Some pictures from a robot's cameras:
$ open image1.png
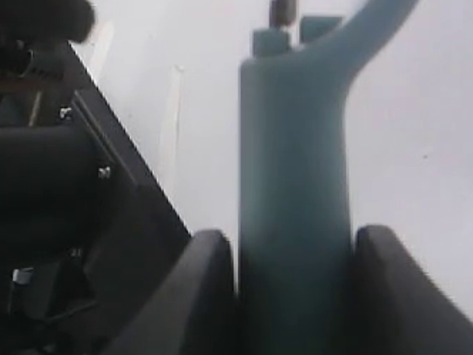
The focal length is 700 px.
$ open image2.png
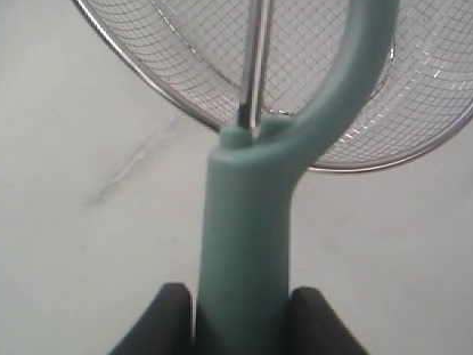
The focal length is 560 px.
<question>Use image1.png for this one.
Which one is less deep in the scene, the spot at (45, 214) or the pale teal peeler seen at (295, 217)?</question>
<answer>The pale teal peeler seen at (295, 217).</answer>
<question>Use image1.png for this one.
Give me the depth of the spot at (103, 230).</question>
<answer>Around 0.497 metres.</answer>
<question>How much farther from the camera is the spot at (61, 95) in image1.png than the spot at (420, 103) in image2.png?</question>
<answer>0.199 metres.</answer>
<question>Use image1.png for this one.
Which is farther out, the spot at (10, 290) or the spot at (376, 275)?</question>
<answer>The spot at (10, 290).</answer>
